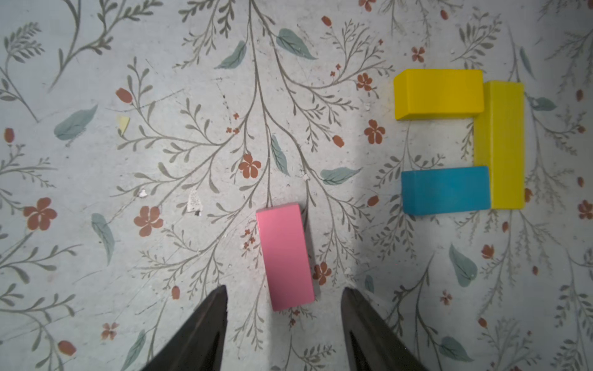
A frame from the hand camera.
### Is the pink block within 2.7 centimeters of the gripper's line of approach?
Yep

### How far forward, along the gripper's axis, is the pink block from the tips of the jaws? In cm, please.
3.6 centimeters

